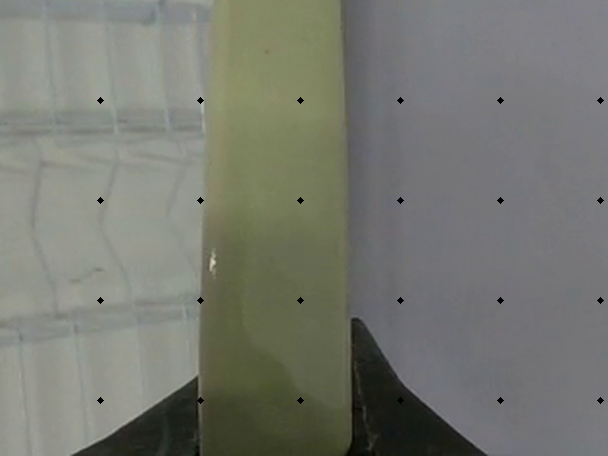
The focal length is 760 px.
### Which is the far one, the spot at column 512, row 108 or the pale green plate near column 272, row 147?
the spot at column 512, row 108

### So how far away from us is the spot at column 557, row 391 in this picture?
approximately 32.7 cm

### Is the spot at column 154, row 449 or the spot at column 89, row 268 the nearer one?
the spot at column 154, row 449

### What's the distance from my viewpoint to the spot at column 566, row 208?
approximately 32.7 cm

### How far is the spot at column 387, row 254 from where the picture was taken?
approximately 45.7 cm

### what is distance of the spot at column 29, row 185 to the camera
approximately 41.2 cm

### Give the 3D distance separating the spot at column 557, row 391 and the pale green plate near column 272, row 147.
approximately 27.9 cm

